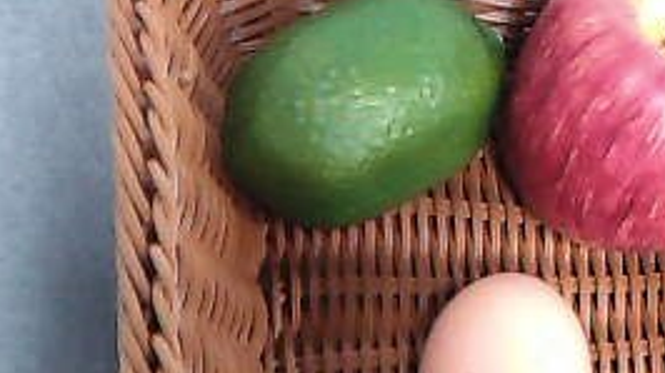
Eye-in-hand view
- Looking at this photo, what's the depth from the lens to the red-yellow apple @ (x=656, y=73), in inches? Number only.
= 10.8
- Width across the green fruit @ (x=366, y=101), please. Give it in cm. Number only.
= 5.2
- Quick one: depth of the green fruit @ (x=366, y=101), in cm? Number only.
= 27.8
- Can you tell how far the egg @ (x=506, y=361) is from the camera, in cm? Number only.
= 27.5
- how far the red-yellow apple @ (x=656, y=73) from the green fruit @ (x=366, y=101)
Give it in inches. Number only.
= 2.8
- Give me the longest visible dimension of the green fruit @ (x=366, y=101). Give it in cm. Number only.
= 7.9
